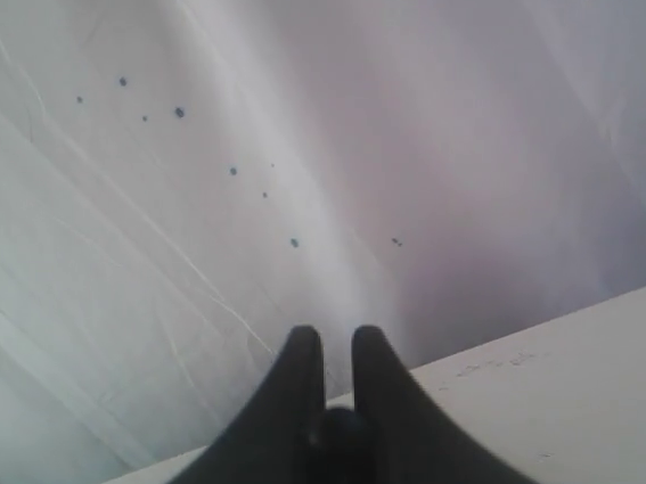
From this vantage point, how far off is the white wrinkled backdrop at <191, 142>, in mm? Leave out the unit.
599
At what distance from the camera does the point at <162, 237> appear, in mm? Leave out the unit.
680
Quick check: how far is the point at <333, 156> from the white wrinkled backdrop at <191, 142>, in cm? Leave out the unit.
15.7
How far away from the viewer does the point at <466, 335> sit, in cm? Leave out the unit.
63.0
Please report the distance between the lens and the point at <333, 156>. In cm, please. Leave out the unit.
55.9
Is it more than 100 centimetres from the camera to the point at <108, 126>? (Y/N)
N
